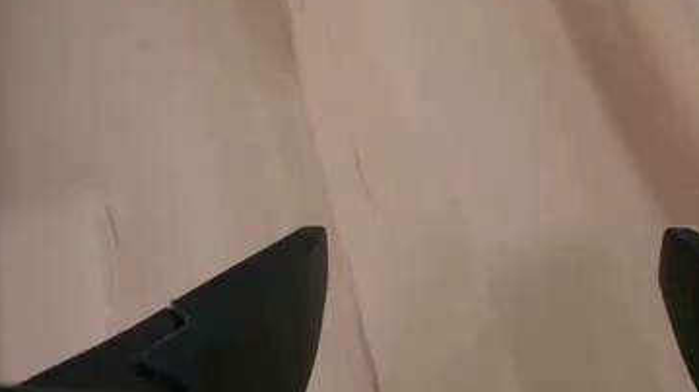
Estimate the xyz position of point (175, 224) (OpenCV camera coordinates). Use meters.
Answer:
(-0.067, 0.010, 0.262)

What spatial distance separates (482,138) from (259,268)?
16.8cm

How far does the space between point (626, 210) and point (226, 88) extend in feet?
0.561

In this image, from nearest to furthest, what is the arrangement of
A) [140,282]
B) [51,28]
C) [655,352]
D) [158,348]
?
[158,348]
[655,352]
[140,282]
[51,28]

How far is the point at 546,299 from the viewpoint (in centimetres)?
21.8

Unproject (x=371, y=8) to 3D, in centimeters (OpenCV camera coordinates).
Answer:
(1.0, -8.2, 27.2)

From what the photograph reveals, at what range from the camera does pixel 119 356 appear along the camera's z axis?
0.221 feet

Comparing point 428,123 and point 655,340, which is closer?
point 655,340

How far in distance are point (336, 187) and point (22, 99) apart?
0.152 meters

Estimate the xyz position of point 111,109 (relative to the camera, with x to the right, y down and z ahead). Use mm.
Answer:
(-101, -38, 286)

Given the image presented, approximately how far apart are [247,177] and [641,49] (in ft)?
0.548

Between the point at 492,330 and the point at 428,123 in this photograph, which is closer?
the point at 492,330

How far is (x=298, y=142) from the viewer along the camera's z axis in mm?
260

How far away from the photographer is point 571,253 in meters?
0.220

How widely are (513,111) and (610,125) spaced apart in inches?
1.50

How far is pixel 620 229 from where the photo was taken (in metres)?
0.218

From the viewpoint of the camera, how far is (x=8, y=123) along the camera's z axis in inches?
11.66

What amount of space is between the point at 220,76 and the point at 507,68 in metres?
0.123

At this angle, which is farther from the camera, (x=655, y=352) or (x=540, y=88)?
(x=540, y=88)

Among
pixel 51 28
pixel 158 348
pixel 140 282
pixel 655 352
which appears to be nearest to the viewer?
pixel 158 348

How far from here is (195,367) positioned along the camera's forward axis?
0.214 feet

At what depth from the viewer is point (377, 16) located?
27.0 cm

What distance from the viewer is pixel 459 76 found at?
0.828 feet
